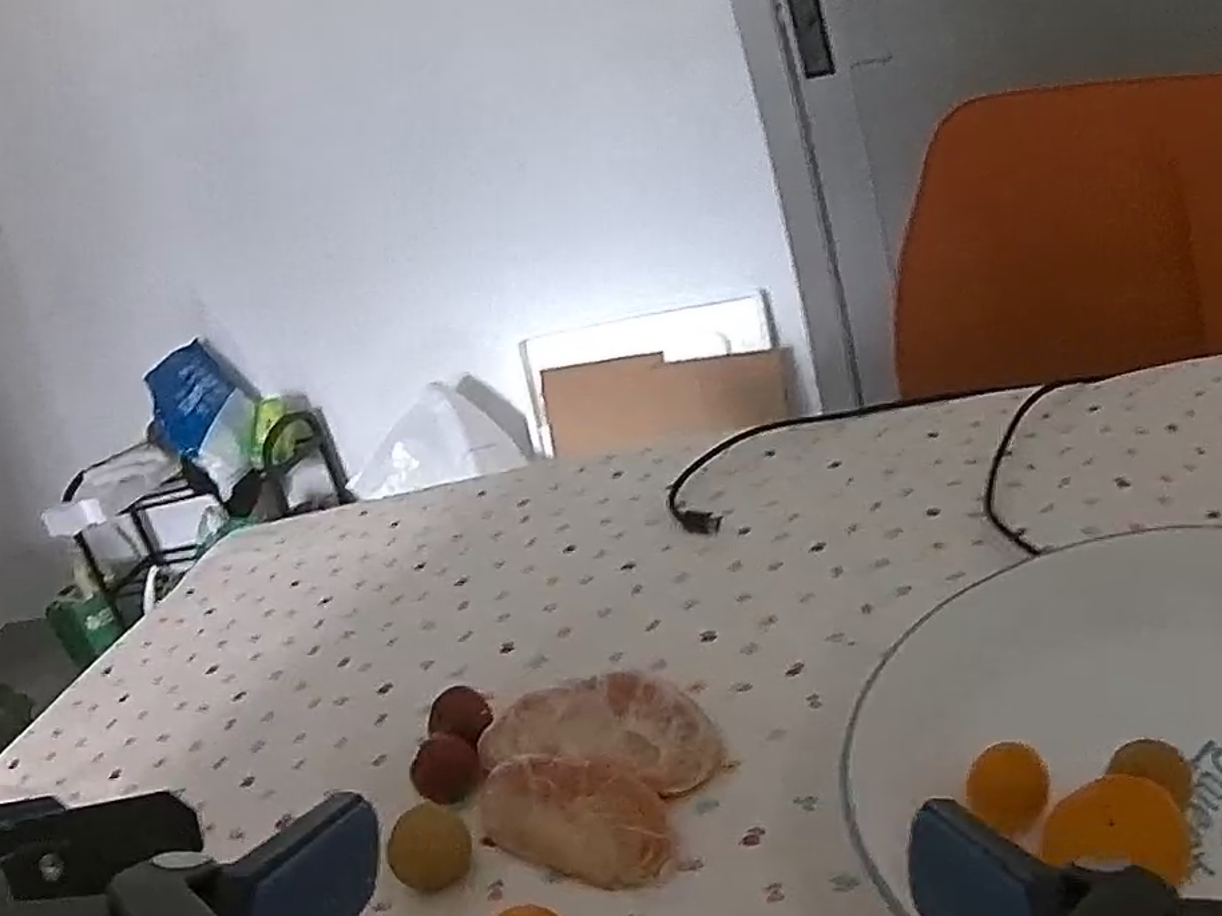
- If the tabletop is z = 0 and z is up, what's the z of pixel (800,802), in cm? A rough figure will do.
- 0 centimetres
